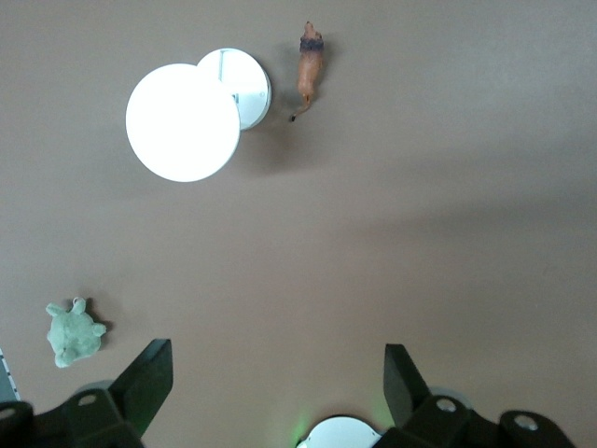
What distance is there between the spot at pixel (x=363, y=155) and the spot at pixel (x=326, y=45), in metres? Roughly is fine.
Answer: 0.18 metres.
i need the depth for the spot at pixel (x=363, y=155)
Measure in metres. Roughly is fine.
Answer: 0.58 metres.
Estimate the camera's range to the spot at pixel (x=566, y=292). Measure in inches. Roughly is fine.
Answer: 24 inches.
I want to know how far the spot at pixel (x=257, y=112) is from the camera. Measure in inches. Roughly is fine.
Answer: 21 inches.
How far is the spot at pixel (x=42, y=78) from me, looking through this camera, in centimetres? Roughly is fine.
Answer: 58 centimetres.
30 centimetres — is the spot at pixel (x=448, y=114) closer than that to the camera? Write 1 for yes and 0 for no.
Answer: 0
